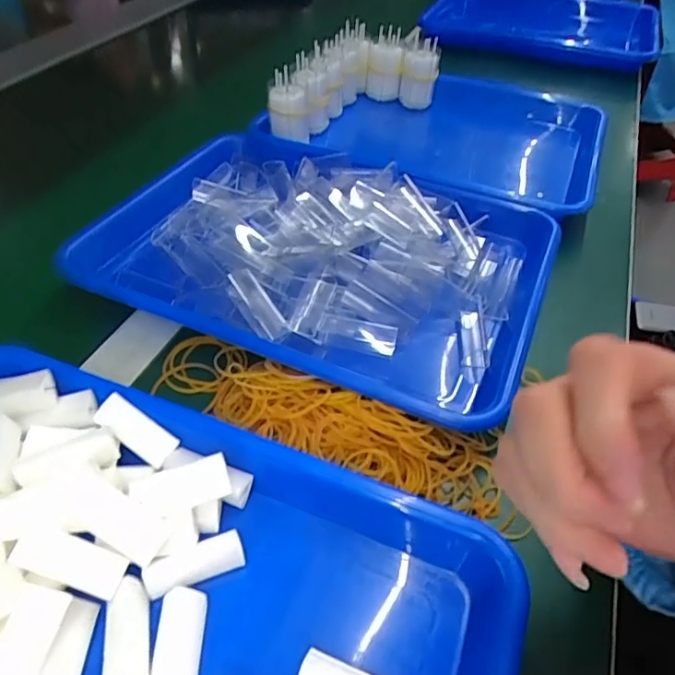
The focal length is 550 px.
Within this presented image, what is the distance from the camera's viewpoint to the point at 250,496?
0.289m

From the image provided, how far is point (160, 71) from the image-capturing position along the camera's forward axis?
169.1 cm

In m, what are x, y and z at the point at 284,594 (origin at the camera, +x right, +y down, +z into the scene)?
(-0.025, 0.123, 0.262)

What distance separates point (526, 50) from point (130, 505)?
78.0 cm

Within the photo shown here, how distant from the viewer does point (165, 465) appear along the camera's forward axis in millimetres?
287

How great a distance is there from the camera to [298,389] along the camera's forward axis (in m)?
0.323

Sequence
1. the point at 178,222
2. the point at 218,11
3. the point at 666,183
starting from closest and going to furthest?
the point at 178,222
the point at 218,11
the point at 666,183

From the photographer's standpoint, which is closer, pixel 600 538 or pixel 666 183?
pixel 600 538

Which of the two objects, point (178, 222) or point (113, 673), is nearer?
point (113, 673)

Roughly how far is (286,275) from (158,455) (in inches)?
5.91

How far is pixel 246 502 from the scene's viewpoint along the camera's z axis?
0.287 metres

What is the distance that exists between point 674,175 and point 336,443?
2065mm

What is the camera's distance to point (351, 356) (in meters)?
0.373

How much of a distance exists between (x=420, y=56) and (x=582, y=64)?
10.95 inches

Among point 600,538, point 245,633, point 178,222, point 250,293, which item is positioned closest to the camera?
point 600,538

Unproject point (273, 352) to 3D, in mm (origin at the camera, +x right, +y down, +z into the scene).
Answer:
(-40, 9, 338)

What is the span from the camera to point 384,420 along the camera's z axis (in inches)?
12.05

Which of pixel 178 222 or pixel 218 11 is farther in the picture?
pixel 218 11

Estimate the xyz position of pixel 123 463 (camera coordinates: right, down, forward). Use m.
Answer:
(-0.113, 0.066, 0.289)

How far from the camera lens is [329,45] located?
22.51 inches

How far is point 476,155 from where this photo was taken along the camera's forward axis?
2.170ft

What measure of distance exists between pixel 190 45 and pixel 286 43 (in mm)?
846

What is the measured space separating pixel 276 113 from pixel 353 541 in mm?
401
